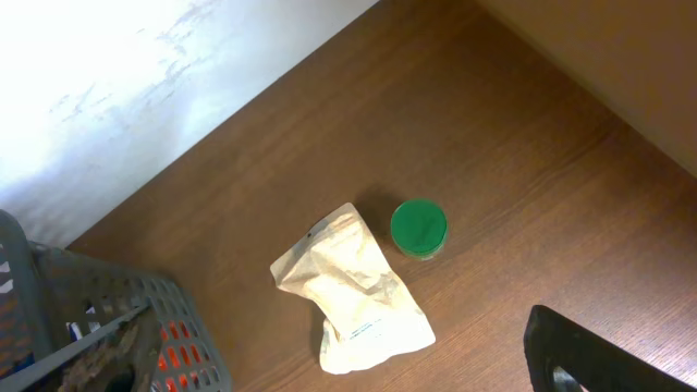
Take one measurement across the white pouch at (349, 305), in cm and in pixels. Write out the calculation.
Physical size ≈ 19.7 cm
Opposite edges: (305, 236), (385, 359)
Size in pixels = √((385 − 305)² + (359 − 236)²) = 147 px
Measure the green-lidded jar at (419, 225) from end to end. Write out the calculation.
Physical size ≈ 6.9 cm
Opposite edges: (419, 199), (419, 258)
Size in pixels = 258 − 199 = 59 px
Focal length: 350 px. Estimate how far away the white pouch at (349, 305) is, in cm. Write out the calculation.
Distance = focal length × physical size ÷ size in pixels = 350 × 19.7 ÷ 147 = 46.9 cm
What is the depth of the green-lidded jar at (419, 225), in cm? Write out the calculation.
Distance = focal length × physical size ÷ size in pixels = 350 × 6.9 ÷ 59 = 40.9 cm
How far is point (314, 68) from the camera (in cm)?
61.3
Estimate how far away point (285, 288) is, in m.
0.49
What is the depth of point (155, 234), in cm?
59.5
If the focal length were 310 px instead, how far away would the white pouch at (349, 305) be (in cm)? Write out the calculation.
Distance = focal length × physical size ÷ size in pixels = 310 × 19.7 ÷ 147 = 41.5 cm
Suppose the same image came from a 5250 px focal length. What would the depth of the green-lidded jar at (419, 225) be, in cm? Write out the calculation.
Distance = focal length × physical size ÷ size in pixels = 5250 × 6.9 ÷ 59 = 614.0 cm
